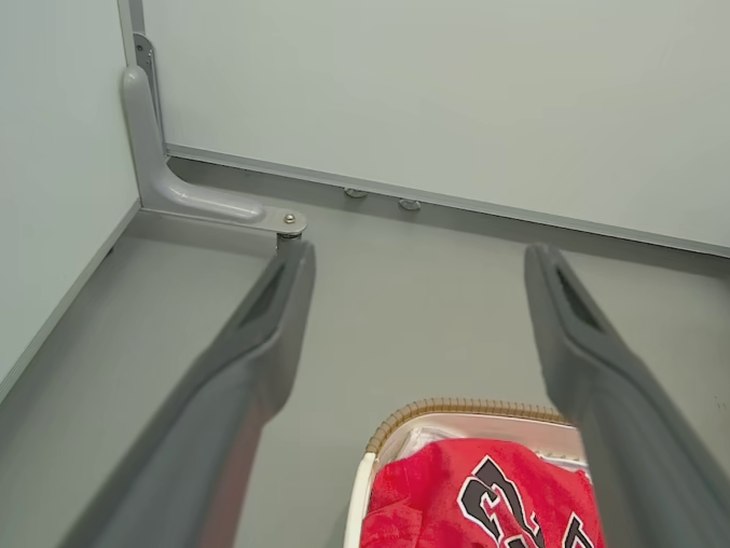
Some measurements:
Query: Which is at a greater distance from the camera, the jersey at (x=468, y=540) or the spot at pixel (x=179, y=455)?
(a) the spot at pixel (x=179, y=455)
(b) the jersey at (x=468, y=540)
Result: b
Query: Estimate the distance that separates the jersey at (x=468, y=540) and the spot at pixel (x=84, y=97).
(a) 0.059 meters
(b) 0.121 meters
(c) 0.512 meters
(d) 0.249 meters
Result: c
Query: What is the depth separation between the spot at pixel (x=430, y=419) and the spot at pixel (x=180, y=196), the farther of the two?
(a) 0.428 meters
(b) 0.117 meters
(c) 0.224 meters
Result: c
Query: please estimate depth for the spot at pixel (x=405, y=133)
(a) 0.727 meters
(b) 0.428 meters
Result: a
